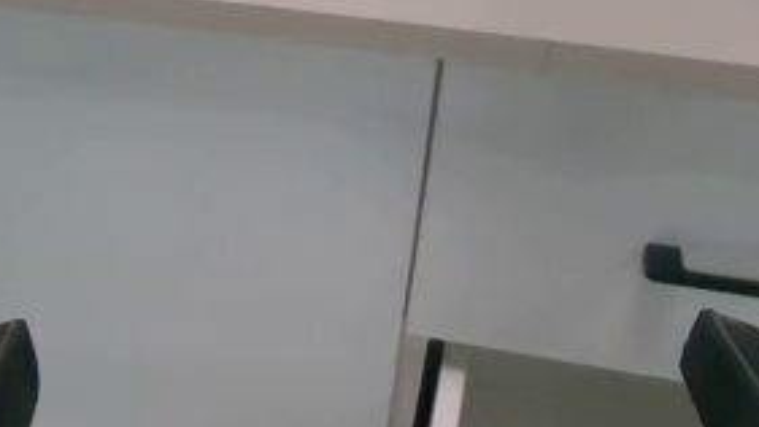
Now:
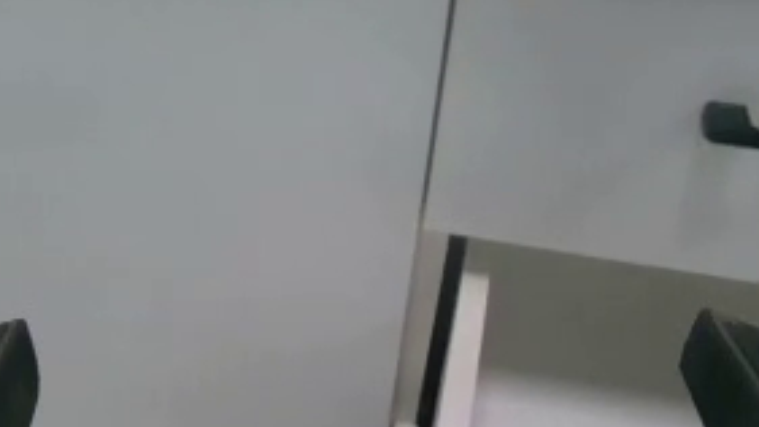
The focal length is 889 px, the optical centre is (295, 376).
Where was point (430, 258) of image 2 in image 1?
[413, 352]
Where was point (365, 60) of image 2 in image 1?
[354, 201]
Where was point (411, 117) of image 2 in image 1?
[394, 246]
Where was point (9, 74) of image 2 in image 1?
[39, 200]
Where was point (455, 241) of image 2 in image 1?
[434, 344]
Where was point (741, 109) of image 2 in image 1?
[676, 251]
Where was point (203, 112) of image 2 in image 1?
[212, 235]
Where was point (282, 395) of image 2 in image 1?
out of view
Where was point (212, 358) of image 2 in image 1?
out of view
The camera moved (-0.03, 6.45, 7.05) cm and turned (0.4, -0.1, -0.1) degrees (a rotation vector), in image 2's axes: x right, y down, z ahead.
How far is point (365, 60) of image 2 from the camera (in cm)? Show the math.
Same point in image 1: (354, 201)
Lens distortion: small
Corrected for the turn = (354, 201) rotated by (-0.4, 0.1, 0.1) degrees = (356, 208)
Disparity in y = 208 − 60 = 148 px
Pixels from centre = 208 − 376 = -168 px
Depth = (focal length × move down − pixels from centre × move ahead) ÷ disparity = (889 × 6.45 − (-168) × 7.05) ÷ 148 = (5734.05 − (-1184.4)) ÷ 148 = 6918.45 ÷ 148 = 46.7 cm
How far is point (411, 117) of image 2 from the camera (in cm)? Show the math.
Same point in image 1: (394, 246)
Lens distortion: small
Corrected for the turn = (394, 246) rotated by (-0.4, 0.1, 0.1) degrees = (396, 252)
Disparity in y = 252 − 117 = 135 px
Pixels from centre = 252 − 376 = -124 px
Depth = (focal length × move down − pixels from centre × move ahead) ÷ disparity = (889 × 6.45 − (-124) × 7.05) ÷ 135 = (5734.05 − (-874.2)) ÷ 135 = 6608.25 ÷ 135 = 49.0 cm
